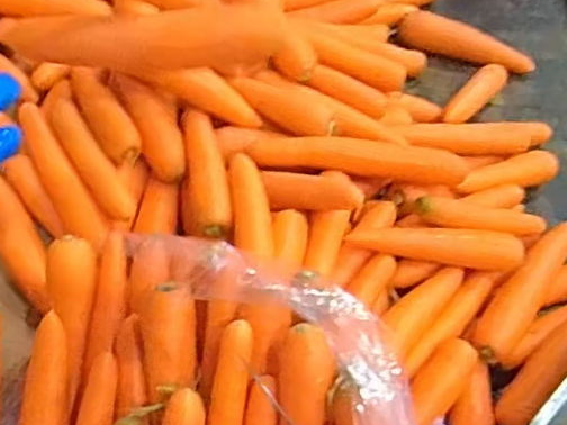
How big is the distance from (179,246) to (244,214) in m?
0.08

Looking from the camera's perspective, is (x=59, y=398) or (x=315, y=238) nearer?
(x=59, y=398)

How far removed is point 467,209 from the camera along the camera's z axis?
1.987 feet

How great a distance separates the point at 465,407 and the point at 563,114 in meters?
0.40

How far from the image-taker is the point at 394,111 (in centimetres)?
71.3

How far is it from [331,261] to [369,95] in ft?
0.63

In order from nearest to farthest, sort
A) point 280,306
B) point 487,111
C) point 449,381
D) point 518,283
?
point 280,306 → point 449,381 → point 518,283 → point 487,111

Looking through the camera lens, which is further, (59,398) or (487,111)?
(487,111)

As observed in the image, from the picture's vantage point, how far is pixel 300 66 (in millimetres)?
660

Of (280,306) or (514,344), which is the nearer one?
(280,306)

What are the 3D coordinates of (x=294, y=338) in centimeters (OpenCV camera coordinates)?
(0.6, 8.0, 40.9)

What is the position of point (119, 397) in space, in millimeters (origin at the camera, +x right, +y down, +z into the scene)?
(-122, 138, 475)

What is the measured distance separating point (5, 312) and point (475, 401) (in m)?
0.42

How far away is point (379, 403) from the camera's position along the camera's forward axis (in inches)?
15.69

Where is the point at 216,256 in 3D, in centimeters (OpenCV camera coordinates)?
(-4.6, 3.1, 44.6)

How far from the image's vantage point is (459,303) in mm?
588

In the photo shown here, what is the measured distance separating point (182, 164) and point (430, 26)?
37.9 cm

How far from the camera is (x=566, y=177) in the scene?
745mm

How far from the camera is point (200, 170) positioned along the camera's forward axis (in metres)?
0.60

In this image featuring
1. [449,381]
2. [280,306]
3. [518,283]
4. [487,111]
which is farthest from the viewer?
[487,111]

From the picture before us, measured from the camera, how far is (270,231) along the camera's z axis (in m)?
0.55

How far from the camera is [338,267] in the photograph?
1.911ft

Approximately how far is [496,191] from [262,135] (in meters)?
0.23
